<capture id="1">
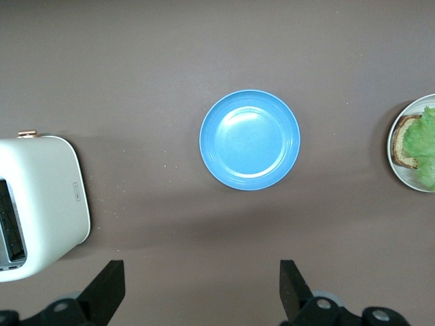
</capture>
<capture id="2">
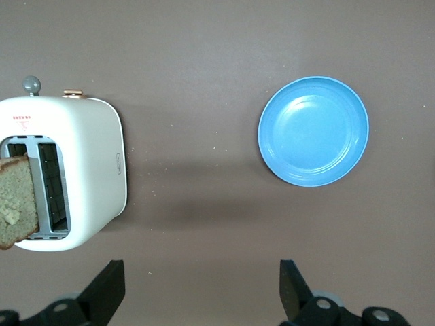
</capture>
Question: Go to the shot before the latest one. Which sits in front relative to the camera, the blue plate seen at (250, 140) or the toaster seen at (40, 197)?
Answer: the toaster

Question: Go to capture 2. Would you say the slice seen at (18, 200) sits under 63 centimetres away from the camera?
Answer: yep

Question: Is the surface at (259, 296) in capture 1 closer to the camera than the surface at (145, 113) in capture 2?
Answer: nope

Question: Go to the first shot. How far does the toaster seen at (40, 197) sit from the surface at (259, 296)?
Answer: 47.7 centimetres

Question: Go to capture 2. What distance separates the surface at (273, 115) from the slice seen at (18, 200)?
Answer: 40.9 centimetres

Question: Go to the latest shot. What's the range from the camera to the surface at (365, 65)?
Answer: 46.9 centimetres

